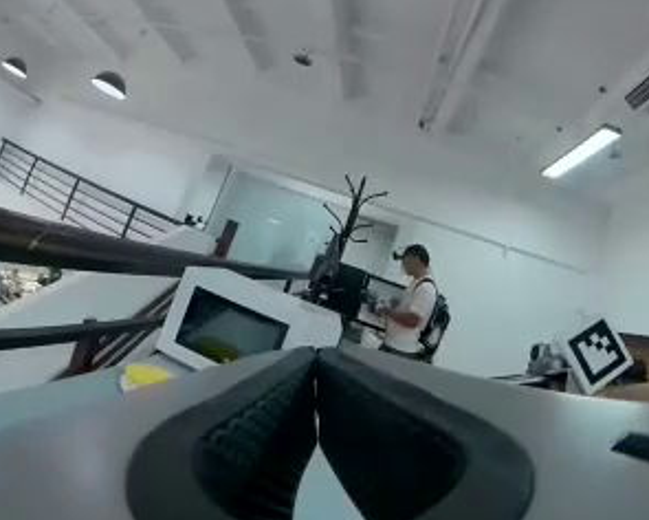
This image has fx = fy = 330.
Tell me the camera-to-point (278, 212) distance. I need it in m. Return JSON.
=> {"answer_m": 5.07}
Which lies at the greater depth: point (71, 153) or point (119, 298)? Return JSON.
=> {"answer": "point (71, 153)"}
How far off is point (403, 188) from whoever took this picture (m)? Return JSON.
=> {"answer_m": 4.33}
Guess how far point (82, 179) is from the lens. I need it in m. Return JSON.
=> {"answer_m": 4.79}
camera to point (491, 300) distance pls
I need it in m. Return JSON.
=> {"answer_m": 4.14}
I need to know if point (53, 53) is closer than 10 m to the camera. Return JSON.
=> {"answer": true}
